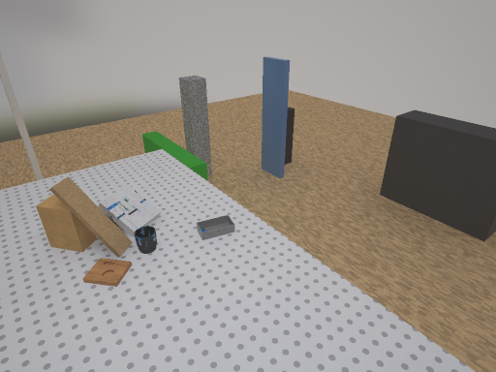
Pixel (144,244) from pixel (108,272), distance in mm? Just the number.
116
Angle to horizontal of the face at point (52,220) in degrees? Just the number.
90
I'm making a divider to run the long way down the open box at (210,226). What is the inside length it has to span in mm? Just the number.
102
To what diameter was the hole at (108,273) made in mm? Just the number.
30
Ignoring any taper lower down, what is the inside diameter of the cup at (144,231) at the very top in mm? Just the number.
54
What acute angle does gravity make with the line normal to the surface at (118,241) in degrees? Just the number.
52
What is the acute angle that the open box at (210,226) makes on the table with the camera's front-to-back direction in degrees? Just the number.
67
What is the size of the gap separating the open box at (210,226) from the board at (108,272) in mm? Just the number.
208
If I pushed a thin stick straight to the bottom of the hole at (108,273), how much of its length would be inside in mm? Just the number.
7
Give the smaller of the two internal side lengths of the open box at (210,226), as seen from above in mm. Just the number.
56
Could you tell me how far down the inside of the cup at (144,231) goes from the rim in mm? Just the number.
56
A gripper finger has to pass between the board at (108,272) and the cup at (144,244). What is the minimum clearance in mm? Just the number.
48
